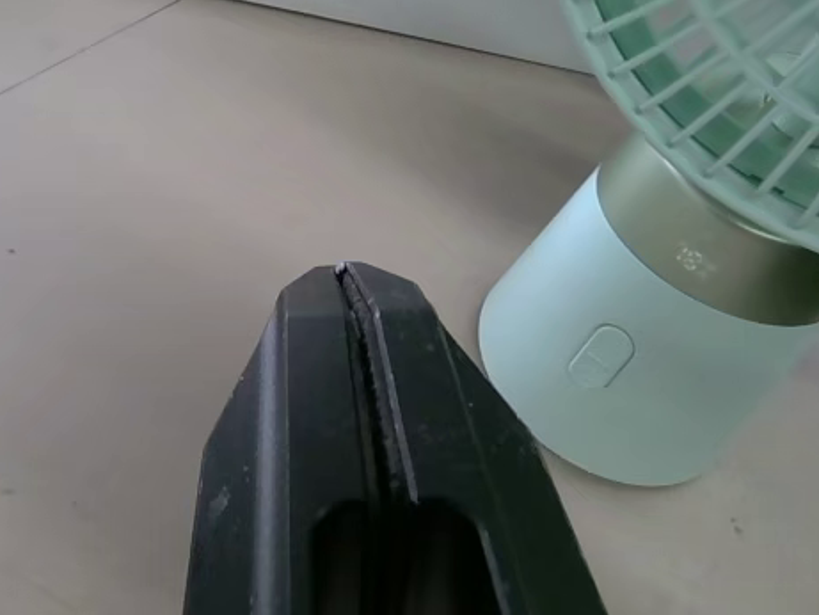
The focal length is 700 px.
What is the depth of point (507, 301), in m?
0.211
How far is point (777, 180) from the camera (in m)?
0.126
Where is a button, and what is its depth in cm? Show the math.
Location: (601, 354)
Edges: (585, 344), (618, 371)
Span in pixels = √((618 - 585)² + (371 - 344)²) = 43 px
True span ≈ 1.0 cm
Depth = focal length · true span / span in pixels = 700 · 1.0 / 43 = 16.3 cm
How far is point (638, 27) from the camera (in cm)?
13.6
